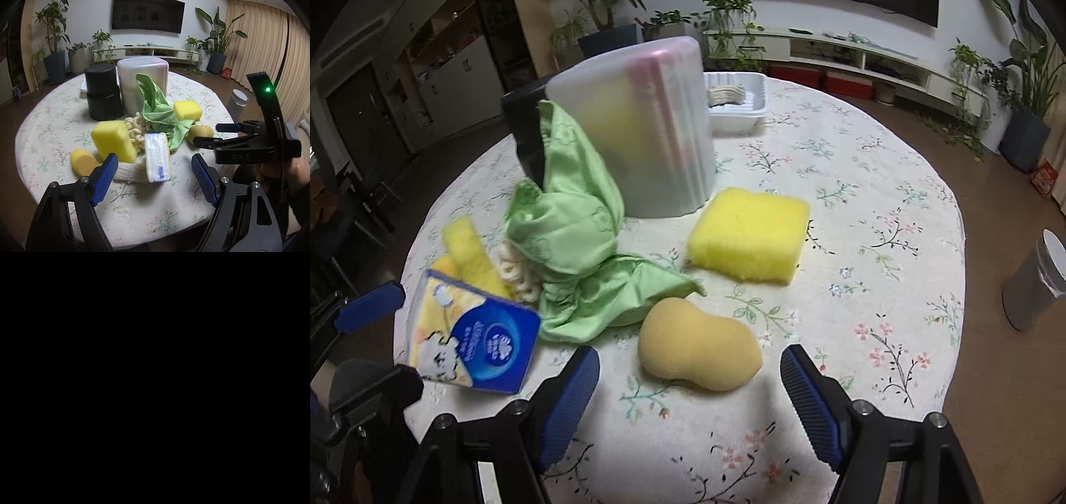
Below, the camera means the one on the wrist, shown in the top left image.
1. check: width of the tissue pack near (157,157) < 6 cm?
yep
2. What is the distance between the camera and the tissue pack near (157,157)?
116 mm
